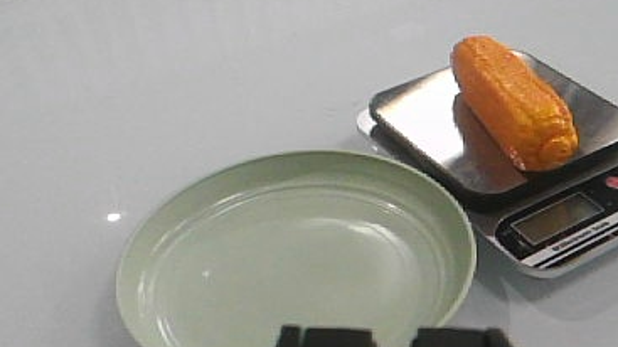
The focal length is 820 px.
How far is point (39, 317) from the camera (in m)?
0.467
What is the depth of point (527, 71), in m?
0.513
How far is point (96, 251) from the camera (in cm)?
51.0
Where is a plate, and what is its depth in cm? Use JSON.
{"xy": [351, 240], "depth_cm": 49.8}
